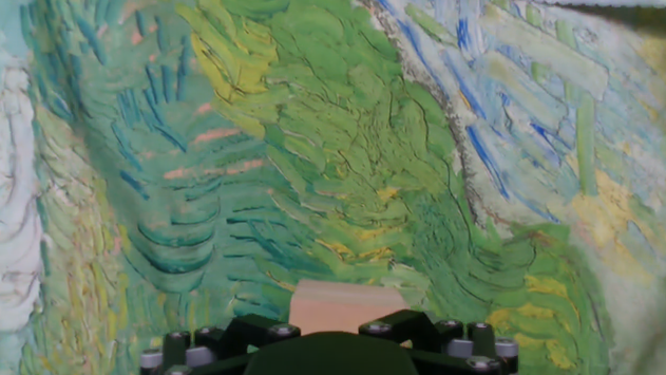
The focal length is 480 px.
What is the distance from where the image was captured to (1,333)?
29.5 centimetres

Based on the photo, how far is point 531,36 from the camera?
299mm

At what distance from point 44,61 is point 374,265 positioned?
0.790 feet

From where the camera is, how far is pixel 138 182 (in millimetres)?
297

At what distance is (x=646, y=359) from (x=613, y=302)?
4.0 centimetres

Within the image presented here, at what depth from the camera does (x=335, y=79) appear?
0.980 feet

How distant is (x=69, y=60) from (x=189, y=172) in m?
0.102

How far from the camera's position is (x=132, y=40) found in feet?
0.981

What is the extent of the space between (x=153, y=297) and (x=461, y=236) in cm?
19.4

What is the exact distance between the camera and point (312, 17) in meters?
0.299

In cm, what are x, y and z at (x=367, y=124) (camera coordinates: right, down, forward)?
(2.2, -4.0, 29.8)

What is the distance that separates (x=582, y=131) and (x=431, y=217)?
108 mm

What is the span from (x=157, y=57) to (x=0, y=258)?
0.516 feet

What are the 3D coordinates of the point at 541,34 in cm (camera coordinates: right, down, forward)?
(13.1, -9.6, 29.9)

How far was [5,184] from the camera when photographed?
299mm

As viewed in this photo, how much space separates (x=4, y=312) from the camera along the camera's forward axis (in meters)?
0.296

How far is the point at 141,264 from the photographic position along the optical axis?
0.296m

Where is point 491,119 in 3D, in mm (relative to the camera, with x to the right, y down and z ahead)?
(99, -42, 298)
